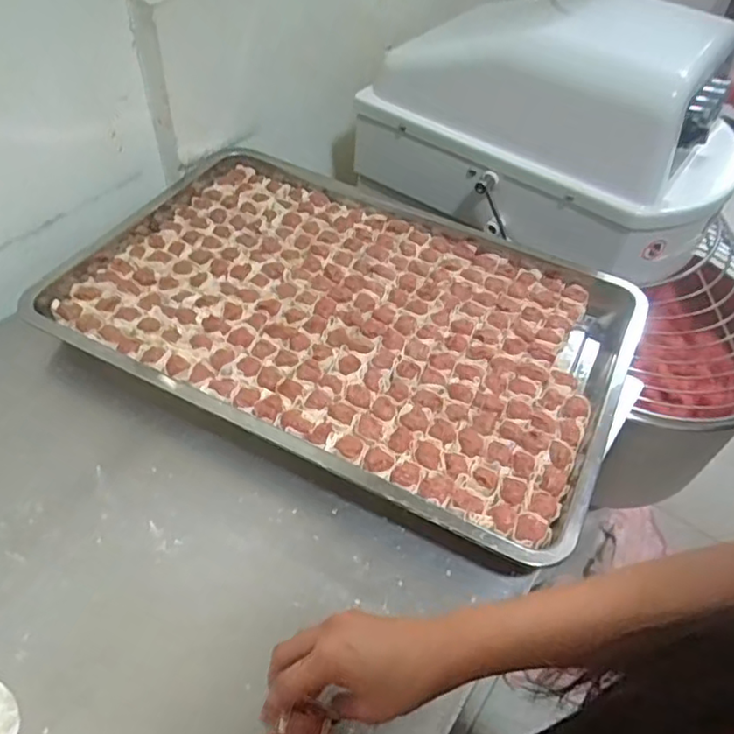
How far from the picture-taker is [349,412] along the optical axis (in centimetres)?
57.7

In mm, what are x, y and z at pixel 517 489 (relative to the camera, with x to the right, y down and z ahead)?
(131, 106, 529)

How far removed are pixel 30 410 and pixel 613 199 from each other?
690 mm

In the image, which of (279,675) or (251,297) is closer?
(279,675)

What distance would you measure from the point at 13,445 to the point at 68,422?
0.049 m

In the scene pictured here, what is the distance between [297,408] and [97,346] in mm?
205

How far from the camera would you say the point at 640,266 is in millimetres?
845

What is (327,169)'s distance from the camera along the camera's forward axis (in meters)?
1.066

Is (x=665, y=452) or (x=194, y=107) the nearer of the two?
(x=194, y=107)

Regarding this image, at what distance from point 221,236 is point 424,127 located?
33.0cm

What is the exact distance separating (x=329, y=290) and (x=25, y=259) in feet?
1.139

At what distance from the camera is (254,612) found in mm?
485

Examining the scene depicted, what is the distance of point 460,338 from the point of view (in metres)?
0.646

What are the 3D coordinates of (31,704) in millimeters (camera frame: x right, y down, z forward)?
(-235, 237, 434)

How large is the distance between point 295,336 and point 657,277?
21.73 inches

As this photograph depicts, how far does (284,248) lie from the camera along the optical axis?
728mm

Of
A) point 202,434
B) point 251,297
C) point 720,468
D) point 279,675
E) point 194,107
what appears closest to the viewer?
point 279,675

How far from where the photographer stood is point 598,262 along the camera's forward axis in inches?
33.35

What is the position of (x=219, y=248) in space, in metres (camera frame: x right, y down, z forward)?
(-0.174, -0.139, 0.721)

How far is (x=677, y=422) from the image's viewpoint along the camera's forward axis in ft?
2.833

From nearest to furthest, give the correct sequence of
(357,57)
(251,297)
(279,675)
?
1. (279,675)
2. (251,297)
3. (357,57)

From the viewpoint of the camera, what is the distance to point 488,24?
2.435ft

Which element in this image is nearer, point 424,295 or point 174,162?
point 424,295
